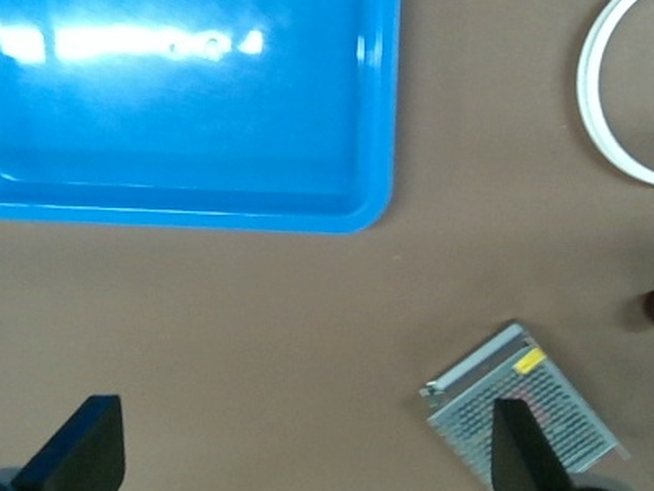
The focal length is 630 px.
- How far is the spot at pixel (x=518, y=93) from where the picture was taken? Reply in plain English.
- It's 458 mm away.
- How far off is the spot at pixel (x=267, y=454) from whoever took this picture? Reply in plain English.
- About 550 mm.
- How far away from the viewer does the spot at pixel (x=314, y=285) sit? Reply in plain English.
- 508 mm or so.
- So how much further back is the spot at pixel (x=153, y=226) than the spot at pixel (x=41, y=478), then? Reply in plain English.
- 382 mm behind.
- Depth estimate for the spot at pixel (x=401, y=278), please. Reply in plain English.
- About 502 mm from the camera.
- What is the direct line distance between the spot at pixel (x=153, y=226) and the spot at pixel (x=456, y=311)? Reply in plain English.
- It's about 250 mm.
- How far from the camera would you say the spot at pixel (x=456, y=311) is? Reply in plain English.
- The depth is 506 mm.
